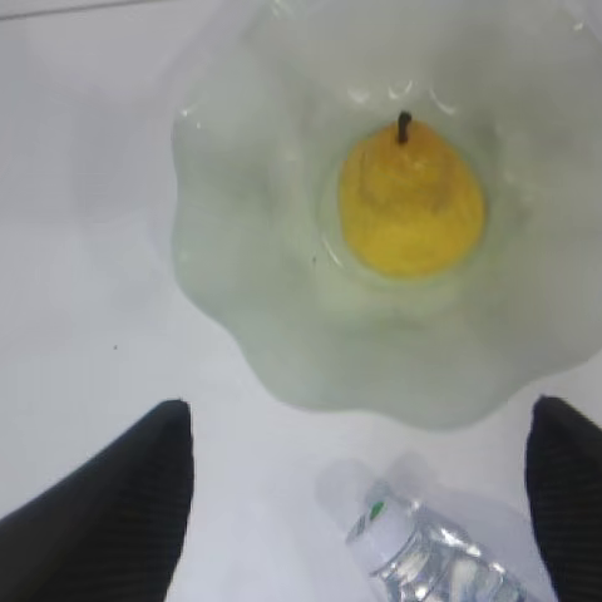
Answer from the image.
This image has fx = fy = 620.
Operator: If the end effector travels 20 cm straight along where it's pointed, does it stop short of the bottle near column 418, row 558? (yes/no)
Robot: No
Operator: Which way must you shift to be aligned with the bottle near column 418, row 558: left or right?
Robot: Right
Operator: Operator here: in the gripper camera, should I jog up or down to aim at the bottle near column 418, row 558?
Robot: Down
